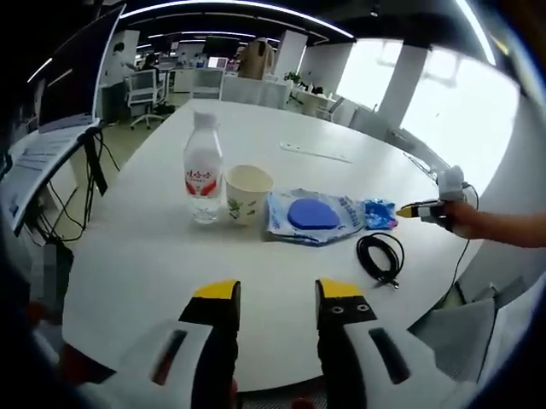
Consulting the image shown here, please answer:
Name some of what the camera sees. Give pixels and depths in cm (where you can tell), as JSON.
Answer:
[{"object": "blue disc", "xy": [311, 214], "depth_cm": 34.7}, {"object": "round white table", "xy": [153, 256], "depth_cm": 20.8}, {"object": "thin white strip", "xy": [311, 152], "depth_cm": 61.4}, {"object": "water bottle", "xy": [203, 175]}, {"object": "paper cup", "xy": [247, 192], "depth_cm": 24.6}, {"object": "coiled black cable", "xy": [380, 256]}]

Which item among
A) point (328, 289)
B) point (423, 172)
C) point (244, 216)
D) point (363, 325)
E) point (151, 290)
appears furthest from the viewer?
point (423, 172)

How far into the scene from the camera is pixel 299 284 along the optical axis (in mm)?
244

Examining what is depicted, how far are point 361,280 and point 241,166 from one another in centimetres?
28.4

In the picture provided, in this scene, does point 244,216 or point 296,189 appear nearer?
point 244,216

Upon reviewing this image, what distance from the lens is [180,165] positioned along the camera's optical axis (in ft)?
1.23

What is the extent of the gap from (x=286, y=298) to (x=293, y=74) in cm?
405.0

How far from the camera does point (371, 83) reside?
2.92 metres

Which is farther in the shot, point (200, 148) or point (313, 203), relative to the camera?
point (313, 203)

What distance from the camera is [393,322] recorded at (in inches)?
8.31

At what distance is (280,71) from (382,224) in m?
6.42

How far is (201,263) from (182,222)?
8.4 centimetres

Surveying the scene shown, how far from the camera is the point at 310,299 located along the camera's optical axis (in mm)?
229

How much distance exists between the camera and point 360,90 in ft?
10.72

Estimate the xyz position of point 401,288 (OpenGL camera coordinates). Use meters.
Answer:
(0.247, -0.170, -0.269)

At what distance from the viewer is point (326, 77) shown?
440.0 centimetres

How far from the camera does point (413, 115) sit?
2.11 meters

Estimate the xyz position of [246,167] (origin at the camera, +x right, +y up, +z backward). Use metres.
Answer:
(-0.052, 0.060, -0.290)
